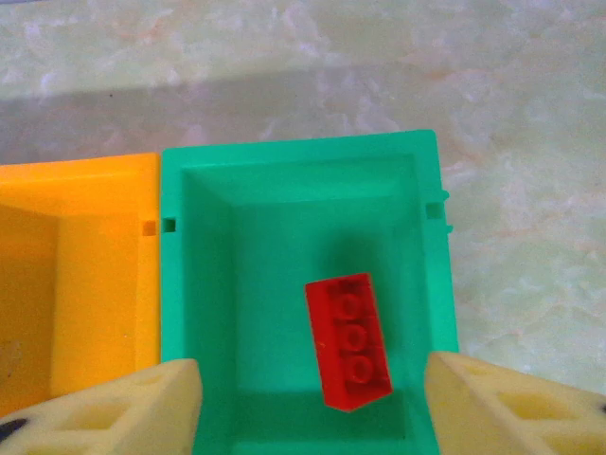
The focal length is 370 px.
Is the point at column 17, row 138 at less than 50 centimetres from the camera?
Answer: Yes.
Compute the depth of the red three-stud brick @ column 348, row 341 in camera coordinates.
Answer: 18.4 centimetres from the camera.
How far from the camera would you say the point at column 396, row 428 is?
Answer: Its depth is about 21.1 centimetres.
